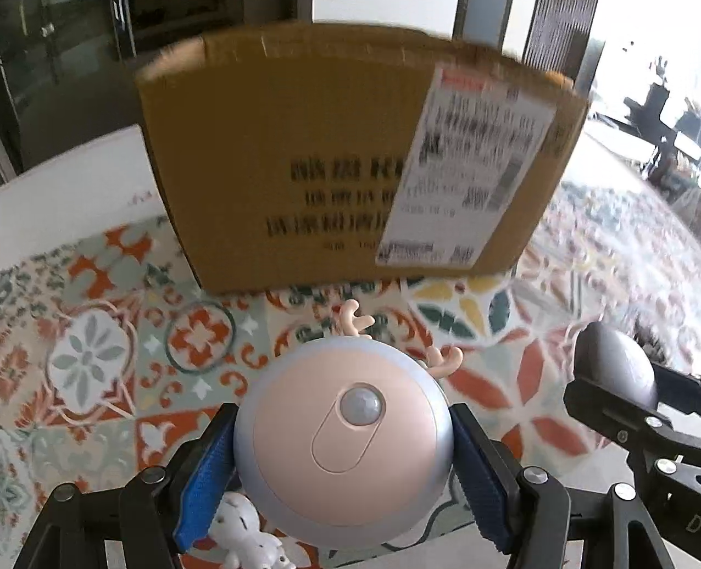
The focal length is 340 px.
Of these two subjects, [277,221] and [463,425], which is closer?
[463,425]

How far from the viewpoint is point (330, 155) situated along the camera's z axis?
152mm

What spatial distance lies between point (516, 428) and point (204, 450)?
174mm

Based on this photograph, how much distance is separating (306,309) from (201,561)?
16.5 centimetres

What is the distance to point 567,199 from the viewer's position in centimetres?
35.0

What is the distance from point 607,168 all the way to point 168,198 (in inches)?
26.36

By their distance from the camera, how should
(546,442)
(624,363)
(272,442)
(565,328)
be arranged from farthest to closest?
(565,328) → (546,442) → (624,363) → (272,442)

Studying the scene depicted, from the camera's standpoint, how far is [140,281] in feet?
0.740

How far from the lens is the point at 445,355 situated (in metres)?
0.202

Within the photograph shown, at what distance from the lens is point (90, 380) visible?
17.0cm

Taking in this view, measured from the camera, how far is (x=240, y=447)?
0.088 meters

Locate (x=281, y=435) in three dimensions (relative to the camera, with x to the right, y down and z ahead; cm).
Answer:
(-1.9, 4.2, 8.6)

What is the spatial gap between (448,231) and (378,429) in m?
0.144

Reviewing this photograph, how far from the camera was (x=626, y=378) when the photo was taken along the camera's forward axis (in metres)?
0.107

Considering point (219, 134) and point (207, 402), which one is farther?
point (207, 402)

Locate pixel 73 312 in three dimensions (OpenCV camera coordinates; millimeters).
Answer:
(-220, 15, 202)

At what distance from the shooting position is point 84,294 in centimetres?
21.4

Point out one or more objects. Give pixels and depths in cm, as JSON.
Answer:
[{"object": "small white figurine", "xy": [249, 542], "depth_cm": 11.1}, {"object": "open-topped cardboard box", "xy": [348, 168], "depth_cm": 15.9}]
